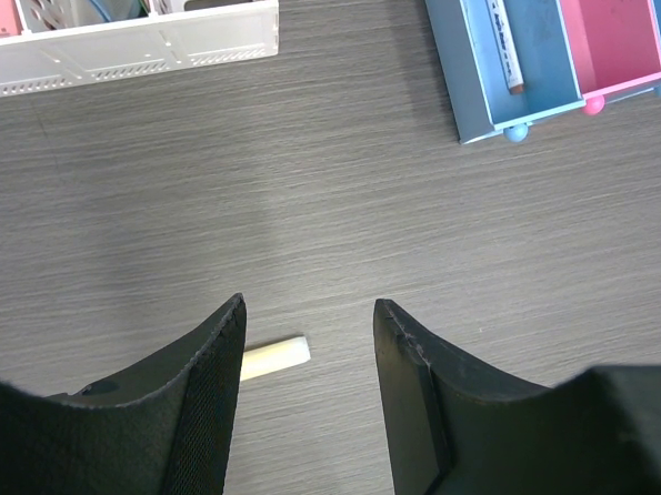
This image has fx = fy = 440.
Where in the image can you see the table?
(308,307)
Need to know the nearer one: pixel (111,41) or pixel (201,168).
pixel (111,41)
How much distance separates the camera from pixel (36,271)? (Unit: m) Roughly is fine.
0.37
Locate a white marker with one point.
(500,36)
